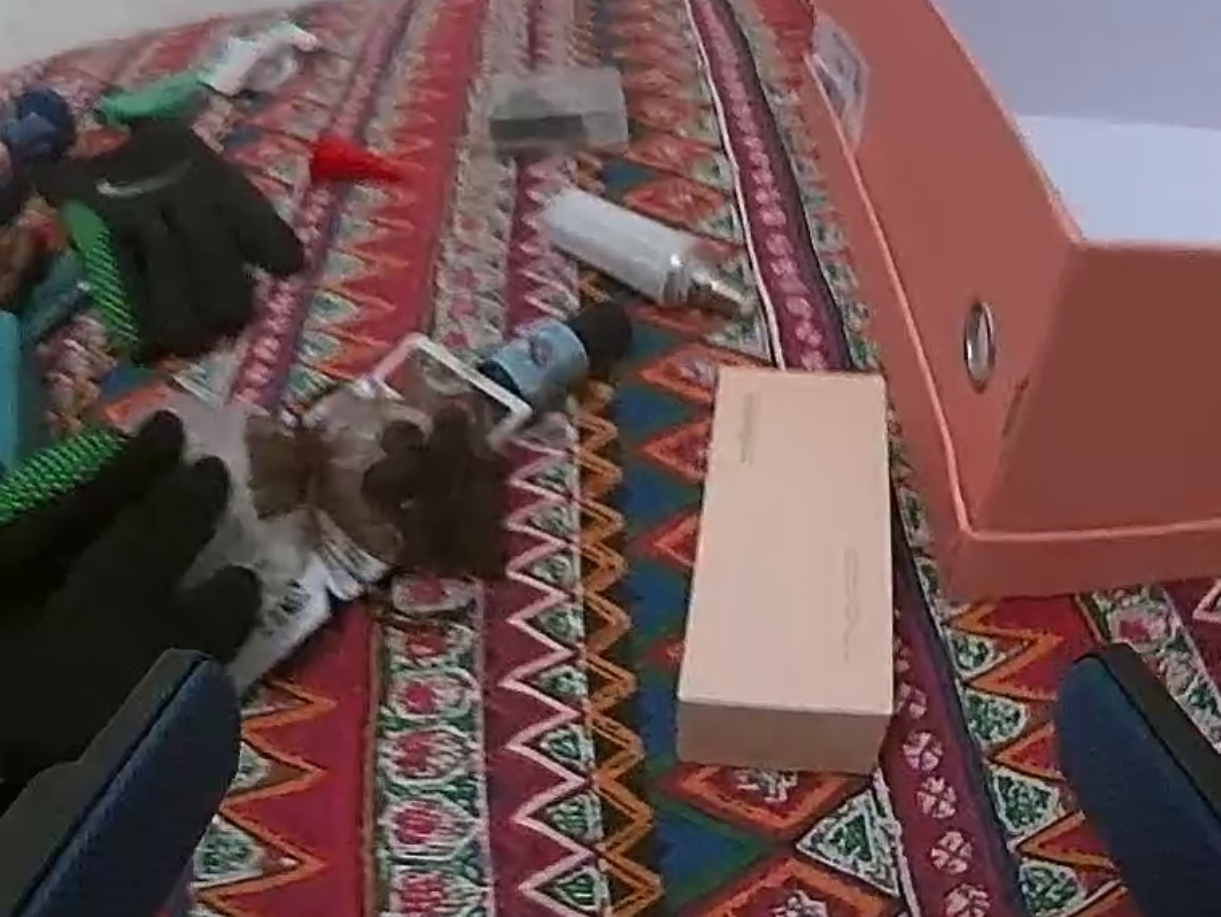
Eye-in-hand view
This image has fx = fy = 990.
Q1. If I add a logo on one half, which half keeps it off the small pink box located at (801, 558), left or right?
A1. left

Q2. Suppose two copies of the small pink box located at (801, 558) slid sideways at the same speed in opposite directions. Which way, left or right, is the one that exits the photo first going?
A2. right

